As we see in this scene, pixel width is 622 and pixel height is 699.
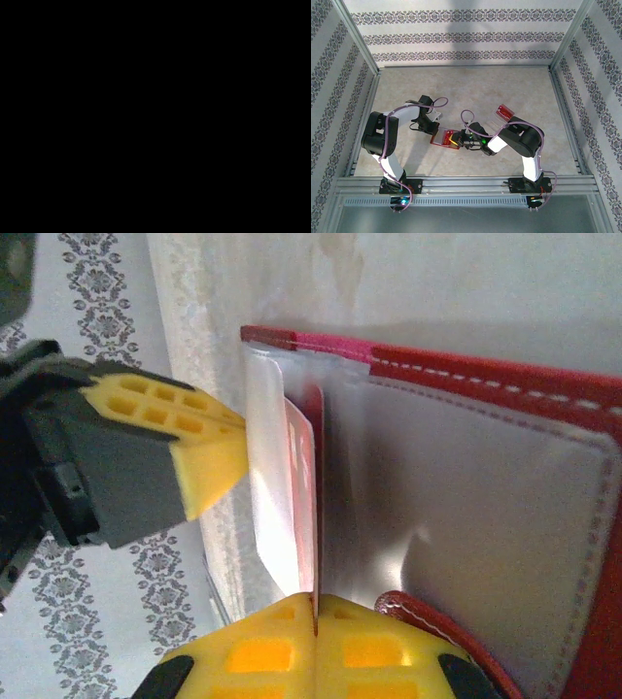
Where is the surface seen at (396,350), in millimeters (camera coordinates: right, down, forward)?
(16, -23, 74)

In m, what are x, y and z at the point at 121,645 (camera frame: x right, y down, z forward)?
(-0.300, 0.278, 0.597)

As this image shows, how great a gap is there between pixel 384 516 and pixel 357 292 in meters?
0.05

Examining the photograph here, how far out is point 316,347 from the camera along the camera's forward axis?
0.334ft

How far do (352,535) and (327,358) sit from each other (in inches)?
1.89

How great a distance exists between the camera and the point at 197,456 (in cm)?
13.4

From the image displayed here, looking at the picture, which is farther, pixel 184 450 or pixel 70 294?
pixel 70 294

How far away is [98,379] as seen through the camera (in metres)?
0.14

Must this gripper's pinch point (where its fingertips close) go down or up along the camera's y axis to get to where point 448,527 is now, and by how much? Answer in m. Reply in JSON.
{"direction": "up", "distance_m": 0.025}

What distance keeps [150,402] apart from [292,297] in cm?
6.7

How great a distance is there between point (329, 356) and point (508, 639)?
72mm

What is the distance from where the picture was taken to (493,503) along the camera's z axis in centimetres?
6.1

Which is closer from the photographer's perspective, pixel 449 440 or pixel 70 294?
pixel 449 440

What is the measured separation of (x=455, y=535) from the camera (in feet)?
0.23

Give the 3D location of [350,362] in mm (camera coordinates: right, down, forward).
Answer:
(9, -25, 89)

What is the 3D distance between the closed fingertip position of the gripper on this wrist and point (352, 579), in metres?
0.02

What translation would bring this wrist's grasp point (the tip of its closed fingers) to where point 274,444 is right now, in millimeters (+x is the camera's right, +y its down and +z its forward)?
(-13, -44, 32)

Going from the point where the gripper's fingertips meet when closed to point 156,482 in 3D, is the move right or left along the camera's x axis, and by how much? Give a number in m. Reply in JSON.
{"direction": "left", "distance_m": 0.055}

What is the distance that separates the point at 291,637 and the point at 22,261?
146 mm

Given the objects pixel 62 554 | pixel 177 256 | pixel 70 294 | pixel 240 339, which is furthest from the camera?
pixel 62 554

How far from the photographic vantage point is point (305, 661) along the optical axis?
0.203ft

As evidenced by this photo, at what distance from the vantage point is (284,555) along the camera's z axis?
13.7cm

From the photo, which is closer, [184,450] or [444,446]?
[444,446]

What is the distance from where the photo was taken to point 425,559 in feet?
0.26

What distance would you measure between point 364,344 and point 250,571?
216 millimetres

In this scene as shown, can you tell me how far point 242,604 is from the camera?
1.083ft

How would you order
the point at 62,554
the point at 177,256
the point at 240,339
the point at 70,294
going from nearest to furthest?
the point at 240,339
the point at 177,256
the point at 70,294
the point at 62,554
